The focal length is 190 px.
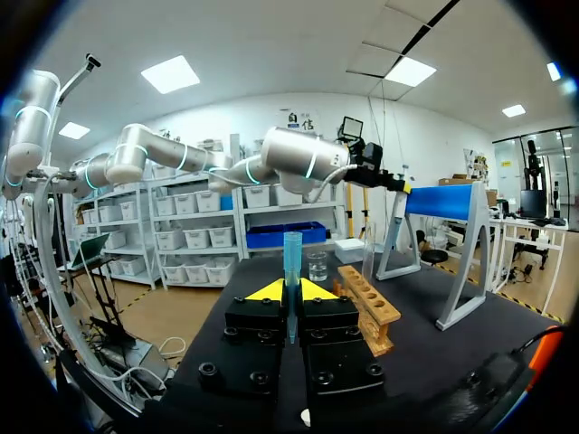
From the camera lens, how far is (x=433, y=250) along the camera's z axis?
1613 millimetres

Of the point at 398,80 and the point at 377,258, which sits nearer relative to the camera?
the point at 377,258

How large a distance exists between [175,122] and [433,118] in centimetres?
466.9

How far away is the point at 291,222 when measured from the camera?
2.574m

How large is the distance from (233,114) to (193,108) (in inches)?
29.32

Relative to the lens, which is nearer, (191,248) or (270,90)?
(191,248)

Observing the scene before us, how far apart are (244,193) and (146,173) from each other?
148.0 centimetres

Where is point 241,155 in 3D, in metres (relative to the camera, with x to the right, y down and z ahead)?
(-0.669, -0.729, 2.310)

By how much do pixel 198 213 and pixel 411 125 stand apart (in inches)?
139.55

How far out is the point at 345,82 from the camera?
219.2 cm

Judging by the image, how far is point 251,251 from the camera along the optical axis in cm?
220.7

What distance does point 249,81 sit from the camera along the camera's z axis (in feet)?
6.783

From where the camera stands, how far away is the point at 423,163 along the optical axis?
2.671 metres

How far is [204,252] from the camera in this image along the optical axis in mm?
1983

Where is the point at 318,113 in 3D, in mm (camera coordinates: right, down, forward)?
(372, -1436, 2507)

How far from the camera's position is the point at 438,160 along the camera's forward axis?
8.826 feet

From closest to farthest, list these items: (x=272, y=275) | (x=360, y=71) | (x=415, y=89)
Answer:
1. (x=272, y=275)
2. (x=360, y=71)
3. (x=415, y=89)

